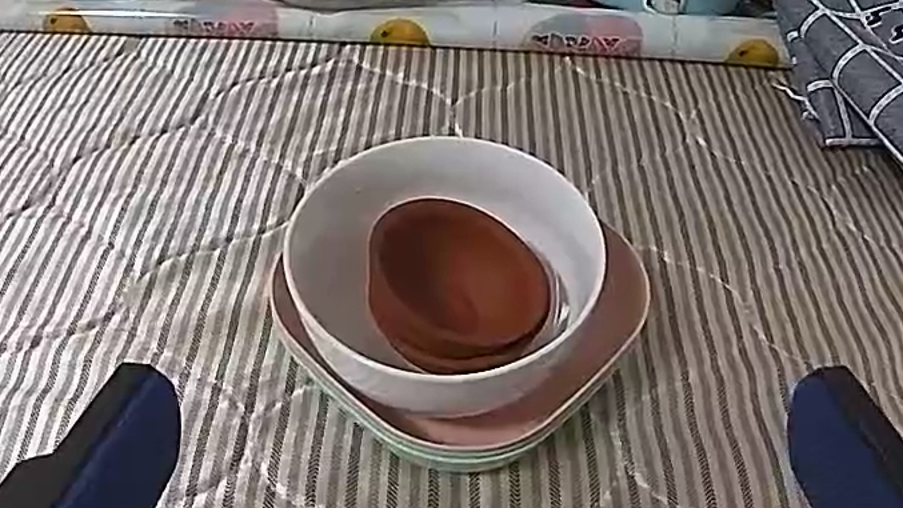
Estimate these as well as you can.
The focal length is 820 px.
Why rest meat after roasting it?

Resting lets the juices settle so the meat stays moist when cut.

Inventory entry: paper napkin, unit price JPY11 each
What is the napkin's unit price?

JPY11 each

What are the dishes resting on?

They are resting on a quilted fabric with narrow stripes.

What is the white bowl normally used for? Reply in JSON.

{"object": "white bowl", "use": "holding or serving food"}

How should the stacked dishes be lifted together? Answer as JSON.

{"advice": "Support the bottom plate from both sides and keep it level so nothing on top slides off."}

Give your best guess for how wide the white bowl seen at x=338, y=288 is. No need to be exact.

Roughly 0.12 metres.

